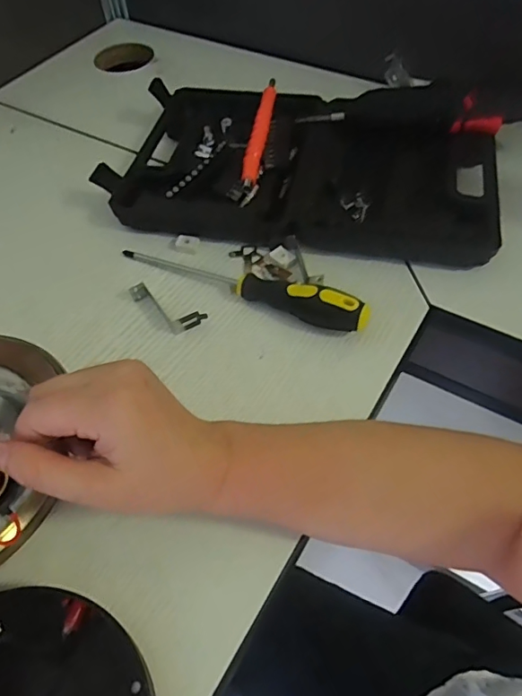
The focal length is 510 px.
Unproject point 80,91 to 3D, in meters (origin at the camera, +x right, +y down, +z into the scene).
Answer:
(-0.228, -0.324, 0.643)

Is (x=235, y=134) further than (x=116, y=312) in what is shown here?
Yes

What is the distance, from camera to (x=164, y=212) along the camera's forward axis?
0.466m

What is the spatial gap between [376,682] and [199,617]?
0.959 feet

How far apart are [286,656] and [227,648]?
27.1 centimetres

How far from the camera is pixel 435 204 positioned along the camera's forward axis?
0.446m

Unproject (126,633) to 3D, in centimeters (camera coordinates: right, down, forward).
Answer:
(-7.5, 15.8, 28.2)

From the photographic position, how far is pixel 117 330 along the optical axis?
41.0 cm

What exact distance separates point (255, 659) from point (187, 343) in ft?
1.128

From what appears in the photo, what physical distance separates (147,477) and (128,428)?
26 mm

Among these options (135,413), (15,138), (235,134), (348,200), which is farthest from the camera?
(15,138)

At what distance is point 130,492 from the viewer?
0.237m

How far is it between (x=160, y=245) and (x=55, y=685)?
0.332 m

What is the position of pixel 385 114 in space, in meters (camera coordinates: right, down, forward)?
(0.122, -0.229, 0.500)

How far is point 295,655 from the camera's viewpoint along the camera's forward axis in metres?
0.507

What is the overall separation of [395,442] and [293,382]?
4.00 inches

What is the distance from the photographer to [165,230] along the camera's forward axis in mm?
466

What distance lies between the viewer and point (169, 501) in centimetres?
24.8

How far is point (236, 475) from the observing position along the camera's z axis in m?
0.263

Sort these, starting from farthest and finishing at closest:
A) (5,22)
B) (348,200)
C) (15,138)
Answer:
(5,22)
(15,138)
(348,200)

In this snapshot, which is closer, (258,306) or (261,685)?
(258,306)

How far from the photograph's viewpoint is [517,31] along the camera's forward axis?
55.2 centimetres

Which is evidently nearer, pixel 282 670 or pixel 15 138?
pixel 282 670
